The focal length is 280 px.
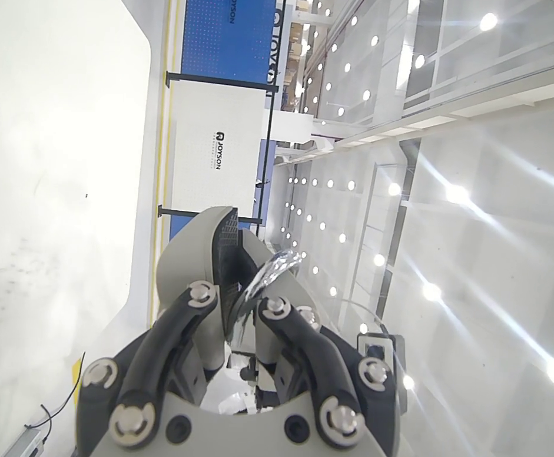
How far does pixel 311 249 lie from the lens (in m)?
12.247

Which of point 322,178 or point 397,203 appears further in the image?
point 322,178

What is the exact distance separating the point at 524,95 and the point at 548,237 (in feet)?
10.354

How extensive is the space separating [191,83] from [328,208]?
9.542m

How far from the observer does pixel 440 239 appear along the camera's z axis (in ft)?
27.853

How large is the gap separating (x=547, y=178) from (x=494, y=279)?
259.8cm

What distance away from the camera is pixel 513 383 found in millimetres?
6704

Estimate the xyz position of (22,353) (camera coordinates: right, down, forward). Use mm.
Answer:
(-302, 149, 288)

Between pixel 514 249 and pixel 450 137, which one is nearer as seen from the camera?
pixel 514 249

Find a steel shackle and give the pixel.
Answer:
(275, 271)

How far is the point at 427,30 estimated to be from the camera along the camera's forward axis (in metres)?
8.460

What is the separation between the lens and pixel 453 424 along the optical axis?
7.381 meters

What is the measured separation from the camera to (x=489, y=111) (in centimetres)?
692.8

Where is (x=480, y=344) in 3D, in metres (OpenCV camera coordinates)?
(5.183, 2.966, 7.399)

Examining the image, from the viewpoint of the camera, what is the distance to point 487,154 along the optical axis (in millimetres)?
7669

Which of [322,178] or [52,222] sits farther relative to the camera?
[322,178]

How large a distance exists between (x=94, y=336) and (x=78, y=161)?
1.091 feet

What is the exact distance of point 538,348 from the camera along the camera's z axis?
6469 millimetres
